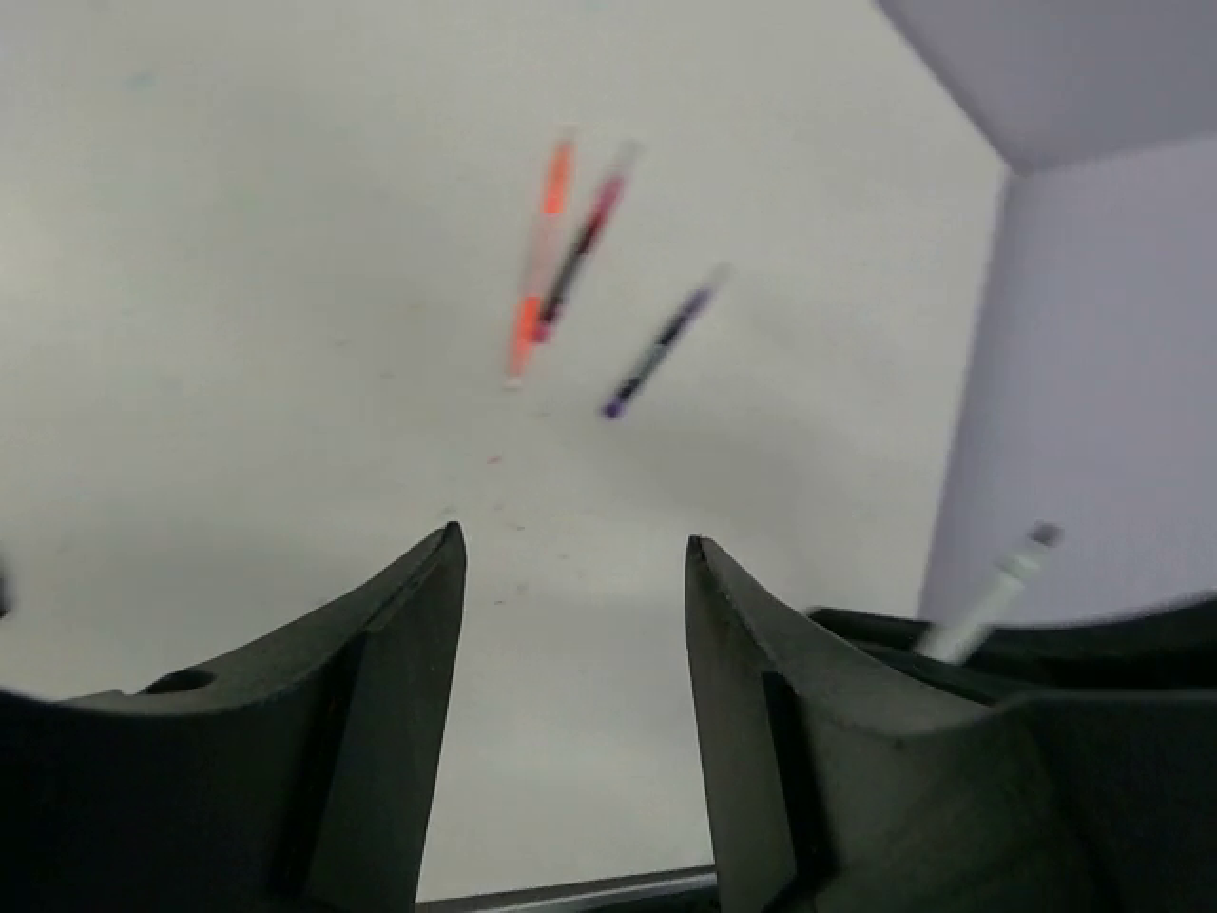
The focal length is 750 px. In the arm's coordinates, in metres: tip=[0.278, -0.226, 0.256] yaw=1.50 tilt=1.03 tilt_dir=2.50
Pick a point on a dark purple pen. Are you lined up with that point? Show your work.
Dark purple pen: pixel (658, 345)
Where the gripper would land, going straight down: (236, 467)
Offset right in the image: about 0.253 m
Offset up in the image: about 0.069 m
Image right, in the arm's axes = (cos(yaw), sin(yaw)) = (cos(1.50), sin(1.50)) = (0.071, 0.997)
Image up, in the arm's axes = (-sin(yaw), cos(yaw)) = (-0.997, 0.071)
Move = offset right * image right + offset up * image up = 0.253 * (0.071, 0.997) + 0.069 * (-0.997, 0.071) = (-0.051, 0.257) m
Target = tip + move = (0.278, -0.226) + (-0.051, 0.257) = (0.227, 0.031) m
Length of the move = sqrt((-0.051)^2 + 0.257^2) = 0.262 m
Lined up (within 0.02 m)? 0.262 >= 0.02, so no
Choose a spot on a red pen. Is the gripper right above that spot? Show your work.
Red pen: pixel (582, 244)
Where the gripper would land, going straight down: (236, 467)
Offset right in the image: about 0.190 m
Offset up in the image: about 0.125 m
Image right, in the arm's axes = (cos(yaw), sin(yaw)) = (cos(1.50), sin(1.50)) = (0.071, 0.997)
Image up, in the arm's axes = (-sin(yaw), cos(yaw)) = (-0.997, 0.071)
Move = offset right * image right + offset up * image up = 0.190 * (0.071, 0.997) + 0.125 * (-0.997, 0.071) = (-0.111, 0.198) m
Target = tip + move = (0.278, -0.226) + (-0.111, 0.198) = (0.167, -0.028) m
Length of the move = sqrt((-0.111)^2 + 0.198^2) = 0.227 m
Lined up (within 0.02 m)? 0.227 >= 0.02, so no
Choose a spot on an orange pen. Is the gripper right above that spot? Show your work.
Orange pen: pixel (539, 257)
Where the gripper would land, going straight down: (236, 467)
Offset right in the image: about 0.160 m
Offset up in the image: about 0.113 m
Image right, in the arm's axes = (cos(yaw), sin(yaw)) = (cos(1.50), sin(1.50)) = (0.071, 0.997)
Image up, in the arm's axes = (-sin(yaw), cos(yaw)) = (-0.997, 0.071)
Move = offset right * image right + offset up * image up = 0.160 * (0.071, 0.997) + 0.113 * (-0.997, 0.071) = (-0.101, 0.168) m
Target = tip + move = (0.278, -0.226) + (-0.101, 0.168) = (0.177, -0.058) m
Length of the move = sqrt((-0.101)^2 + 0.168^2) = 0.196 m
Lined up (within 0.02 m)? 0.196 >= 0.02, so no
